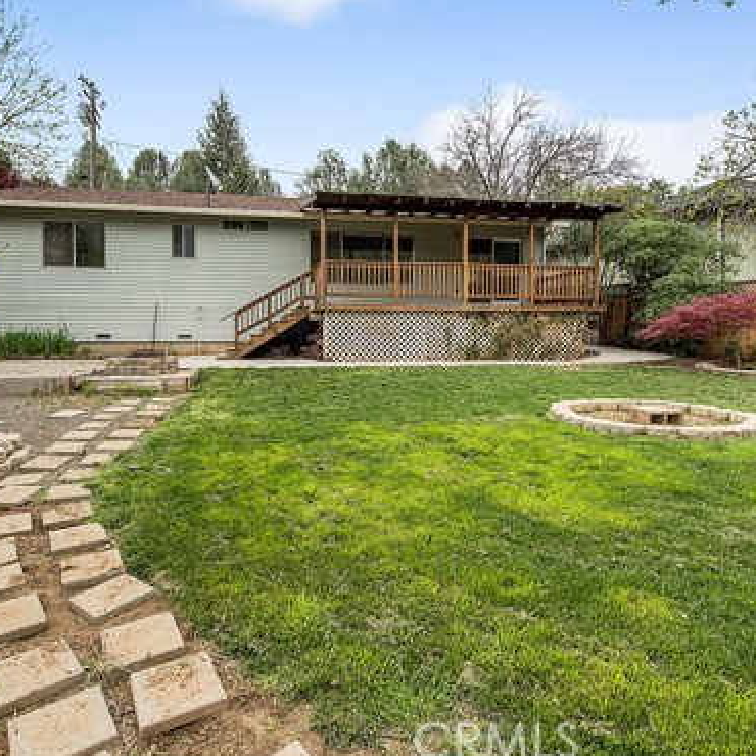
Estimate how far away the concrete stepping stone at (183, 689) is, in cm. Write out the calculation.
Edge pixels: (133, 710), (221, 681)
True size ≈ 26.9 cm
Size in pixels = √((221 − 133)² + (710 − 681)²) = 93 px
Focal length ≈ 550 px
Distance from the camera = focal length × true size ÷ size in pixels = 550 × 26.9 ÷ 93 = 159.1 cm
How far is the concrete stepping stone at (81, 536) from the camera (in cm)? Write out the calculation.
Edge pixels: (48, 543), (107, 533)
True size ≈ 28.8 cm
Size in pixels = √((107 − 48)² + (543 − 533)²) = 60 px
Distance from the camera = focal length × true size ÷ size in pixels = 550 × 28.8 ÷ 60 = 264.0 cm
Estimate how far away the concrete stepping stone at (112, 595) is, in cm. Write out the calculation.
Edge pixels: (78, 613), (147, 583)
True size ≈ 29.1 cm
Size in pixels = √((147 − 78)² + (613 − 583)²) = 75 px
Distance from the camera = focal length × true size ÷ size in pixels = 550 × 29.1 ÷ 75 = 213.4 cm
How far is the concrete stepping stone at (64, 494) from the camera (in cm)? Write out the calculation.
Edge pixels: (44, 495), (90, 491)
True size ≈ 28.6 cm
Size in pixels = √((90 − 44)² + (495 − 491)²) = 46 px
Distance from the camera = focal length × true size ÷ size in pixels = 550 × 28.6 ÷ 46 = 342.0 cm
